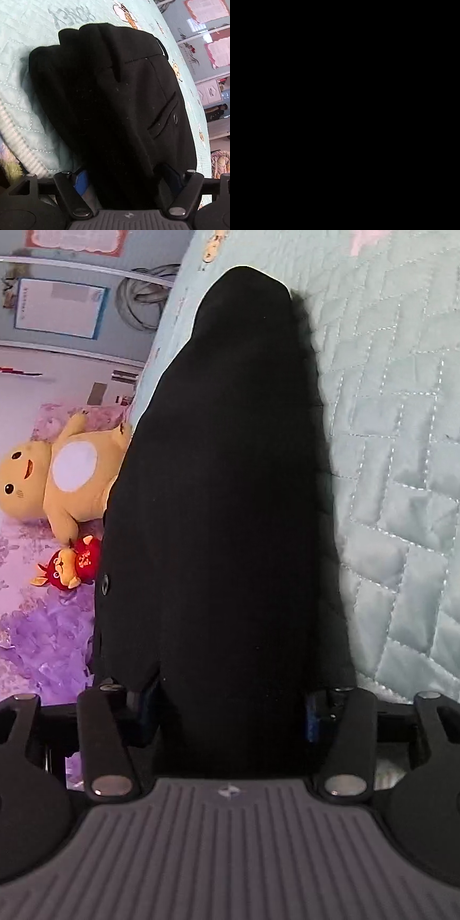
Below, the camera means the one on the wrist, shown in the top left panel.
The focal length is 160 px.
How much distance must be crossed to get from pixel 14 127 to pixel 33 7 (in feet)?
0.474

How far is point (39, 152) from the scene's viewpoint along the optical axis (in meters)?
0.119

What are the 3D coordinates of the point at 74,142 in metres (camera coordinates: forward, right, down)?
(0.135, -0.035, 0.023)

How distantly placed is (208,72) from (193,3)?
110.4 centimetres

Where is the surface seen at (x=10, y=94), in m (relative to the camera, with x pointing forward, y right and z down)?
(0.109, -0.082, -0.017)

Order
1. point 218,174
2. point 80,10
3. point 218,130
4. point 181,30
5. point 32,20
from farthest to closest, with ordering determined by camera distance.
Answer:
1. point 218,130
2. point 181,30
3. point 218,174
4. point 80,10
5. point 32,20

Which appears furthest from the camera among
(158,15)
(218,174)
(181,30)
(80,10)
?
(181,30)

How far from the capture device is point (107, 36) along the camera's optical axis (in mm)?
131

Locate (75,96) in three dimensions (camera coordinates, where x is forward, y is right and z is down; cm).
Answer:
(12.9, -3.2, -1.5)

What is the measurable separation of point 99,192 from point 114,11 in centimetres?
40.2

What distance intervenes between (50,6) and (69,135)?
172 mm

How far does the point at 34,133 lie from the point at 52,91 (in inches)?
1.43

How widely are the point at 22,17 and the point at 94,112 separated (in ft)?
0.431

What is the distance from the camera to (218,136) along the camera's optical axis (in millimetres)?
2443

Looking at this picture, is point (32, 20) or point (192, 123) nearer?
point (32, 20)

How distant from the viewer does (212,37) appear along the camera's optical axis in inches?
74.81

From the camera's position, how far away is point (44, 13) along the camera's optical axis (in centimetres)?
15.8

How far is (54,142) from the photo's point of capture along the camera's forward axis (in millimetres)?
134

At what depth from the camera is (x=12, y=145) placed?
0.332ft

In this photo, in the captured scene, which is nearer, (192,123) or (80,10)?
(80,10)

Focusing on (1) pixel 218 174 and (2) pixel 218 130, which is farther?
(2) pixel 218 130

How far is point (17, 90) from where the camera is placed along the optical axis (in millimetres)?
115

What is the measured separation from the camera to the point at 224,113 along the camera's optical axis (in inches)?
119.35
